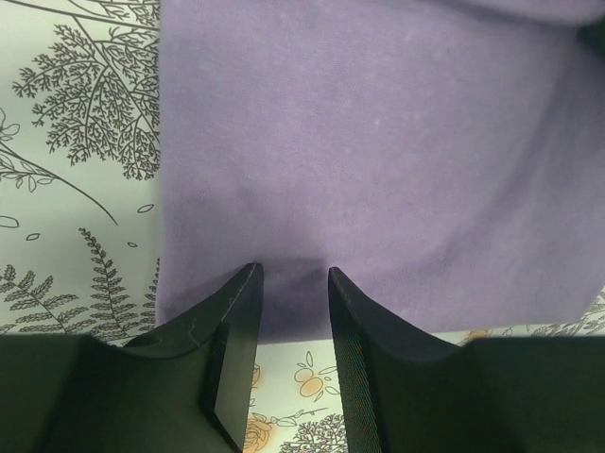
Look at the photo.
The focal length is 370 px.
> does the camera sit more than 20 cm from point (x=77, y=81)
Nope.
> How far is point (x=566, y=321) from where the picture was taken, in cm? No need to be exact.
22 cm.
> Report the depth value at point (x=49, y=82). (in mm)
110 mm.
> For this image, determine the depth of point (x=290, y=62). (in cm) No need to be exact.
12 cm.
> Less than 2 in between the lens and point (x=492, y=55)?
Nope.
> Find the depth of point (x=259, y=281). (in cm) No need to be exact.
14 cm.
